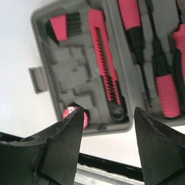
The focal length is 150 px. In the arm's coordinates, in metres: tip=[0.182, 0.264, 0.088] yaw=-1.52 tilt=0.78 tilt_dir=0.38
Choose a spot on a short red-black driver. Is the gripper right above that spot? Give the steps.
Short red-black driver: at (165, 88)
Going straight down, the gripper lands at: (122, 97)
Error right in the image ≈ 0.056 m
Error up in the image ≈ 0.015 m
Image right, in the arm's axes = (cos(yaw), sin(yaw)) = (cos(-1.52), sin(-1.52)) = (0.051, -0.999)
Image up, in the arm's axes = (-sin(yaw), cos(yaw)) = (0.999, 0.051)
Move = error right * image right + error up * image up = 0.056 * (0.051, -0.999) + 0.015 * (0.999, 0.051) = (0.018, -0.055) m
Target = tip + move = (0.182, 0.264) + (0.018, -0.055) = (0.200, 0.209) m
Distance to move = sqrt(0.018^2 + (-0.055)^2) = 0.058 m
Lined up (within 0.02 m)? 0.058 >= 0.02, so no
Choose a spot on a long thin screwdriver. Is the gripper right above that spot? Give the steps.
Long thin screwdriver: at (134, 34)
Going straight down, the gripper lands at: (122, 97)
Error right in the image ≈ 0.015 m
Error up in the image ≈ 0.082 m
Image right, in the arm's axes = (cos(yaw), sin(yaw)) = (cos(-1.52), sin(-1.52)) = (0.051, -0.999)
Image up, in the arm's axes = (-sin(yaw), cos(yaw)) = (0.999, 0.051)
Move = error right * image right + error up * image up = 0.015 * (0.051, -0.999) + 0.082 * (0.999, 0.051) = (0.083, -0.011) m
Target = tip + move = (0.182, 0.264) + (0.083, -0.011) = (0.265, 0.253) m
Distance to move = sqrt(0.083^2 + (-0.011)^2) = 0.084 m
Lined up (within 0.02 m)? 0.084 >= 0.02, so no
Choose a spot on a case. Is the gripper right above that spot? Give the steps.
Case: at (75, 73)
Going straight down, the gripper lands at: (122, 97)
Error right in the image ≈ -0.074 m
Error up in the image ≈ 0.031 m
Image right, in the arm's axes = (cos(yaw), sin(yaw)) = (cos(-1.52), sin(-1.52)) = (0.051, -0.999)
Image up, in the arm's axes = (-sin(yaw), cos(yaw)) = (0.999, 0.051)
Move = error right * image right + error up * image up = -0.074 * (0.051, -0.999) + 0.031 * (0.999, 0.051) = (0.027, 0.076) m
Target = tip + move = (0.182, 0.264) + (0.027, 0.076) = (0.209, 0.340) m
Distance to move = sqrt(0.027^2 + 0.076^2) = 0.081 m
Lined up (within 0.02 m)? 0.081 >= 0.02, so no
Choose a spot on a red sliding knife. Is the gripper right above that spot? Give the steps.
Red sliding knife: at (103, 65)
Going straight down, the gripper lands at: (122, 97)
Error right in the image ≈ -0.028 m
Error up in the image ≈ 0.043 m
Image right, in the arm's axes = (cos(yaw), sin(yaw)) = (cos(-1.52), sin(-1.52)) = (0.051, -0.999)
Image up, in the arm's axes = (-sin(yaw), cos(yaw)) = (0.999, 0.051)
Move = error right * image right + error up * image up = -0.028 * (0.051, -0.999) + 0.043 * (0.999, 0.051) = (0.042, 0.030) m
Target = tip + move = (0.182, 0.264) + (0.042, 0.030) = (0.224, 0.294) m
Distance to move = sqrt(0.042^2 + 0.030^2) = 0.052 m
Lined up (within 0.02 m)? 0.052 >= 0.02, so no
